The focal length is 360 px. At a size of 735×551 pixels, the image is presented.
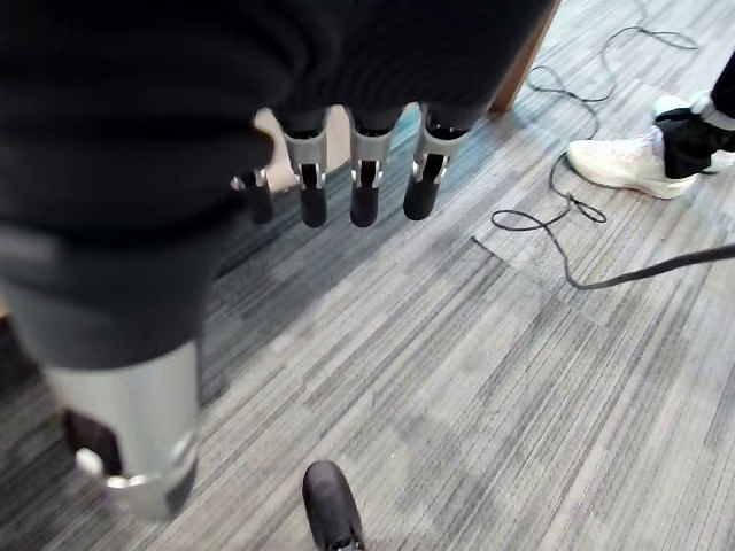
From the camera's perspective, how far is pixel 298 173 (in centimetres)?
16.8

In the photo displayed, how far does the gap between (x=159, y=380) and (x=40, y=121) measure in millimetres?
65

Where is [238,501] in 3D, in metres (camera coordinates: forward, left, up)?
(0.513, 0.172, -0.292)

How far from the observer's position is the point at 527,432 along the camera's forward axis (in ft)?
1.932

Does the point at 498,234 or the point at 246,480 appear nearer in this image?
the point at 246,480

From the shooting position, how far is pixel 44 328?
80 millimetres

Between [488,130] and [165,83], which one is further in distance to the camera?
[488,130]

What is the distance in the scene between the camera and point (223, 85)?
59 mm

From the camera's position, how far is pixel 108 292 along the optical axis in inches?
3.03

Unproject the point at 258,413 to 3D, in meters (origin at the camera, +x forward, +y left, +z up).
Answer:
(0.569, 0.159, -0.186)

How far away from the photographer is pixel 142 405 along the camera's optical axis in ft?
0.326

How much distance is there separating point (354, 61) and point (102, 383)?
9.6 cm

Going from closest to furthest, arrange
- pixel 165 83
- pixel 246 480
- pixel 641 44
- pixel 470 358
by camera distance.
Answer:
1. pixel 165 83
2. pixel 246 480
3. pixel 470 358
4. pixel 641 44

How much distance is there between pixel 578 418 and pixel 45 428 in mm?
836

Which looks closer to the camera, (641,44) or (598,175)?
(598,175)

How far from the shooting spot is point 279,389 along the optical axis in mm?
590

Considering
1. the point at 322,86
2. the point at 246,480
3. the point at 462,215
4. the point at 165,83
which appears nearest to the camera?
the point at 165,83

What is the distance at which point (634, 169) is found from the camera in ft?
2.736

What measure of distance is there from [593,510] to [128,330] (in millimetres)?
681

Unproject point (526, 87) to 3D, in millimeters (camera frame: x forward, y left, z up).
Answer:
(995, -460, 575)

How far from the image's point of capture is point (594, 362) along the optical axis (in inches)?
25.86

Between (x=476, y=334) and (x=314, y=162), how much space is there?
578 millimetres

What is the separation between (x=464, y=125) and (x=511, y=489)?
59.2 cm
